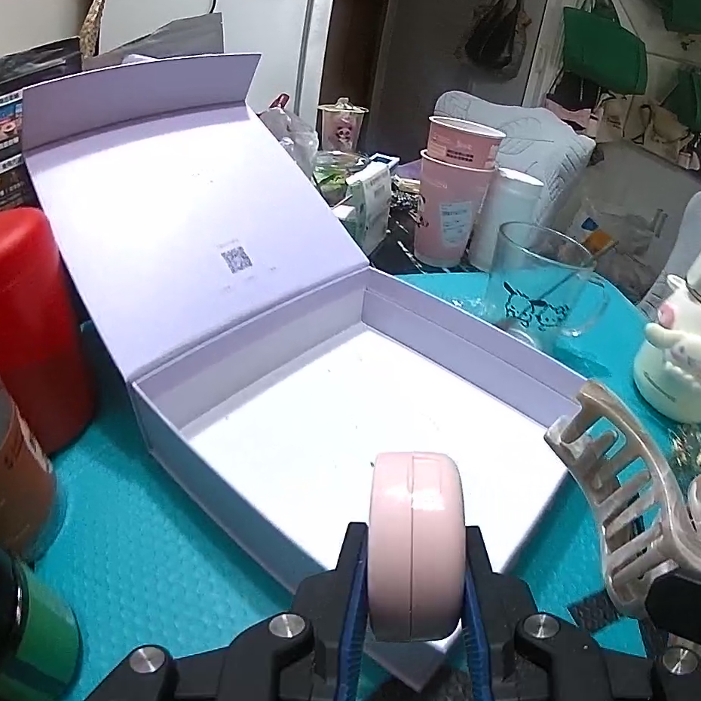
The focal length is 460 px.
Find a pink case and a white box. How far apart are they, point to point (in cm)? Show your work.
Pink case: pixel (417, 511), depth ≈ 9.6 cm
White box: pixel (274, 361), depth ≈ 33.8 cm
Gap in the image plane ≈ 12.0 cm
Depth gap = 33.8 − 9.6 = 24.2 cm
Total distance = √(gap in the image plane² + depth gap²) = √(12.0² + 24.2²) = 27.0 cm
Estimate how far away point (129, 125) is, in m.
0.273
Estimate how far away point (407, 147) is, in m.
2.881
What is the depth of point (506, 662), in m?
0.072
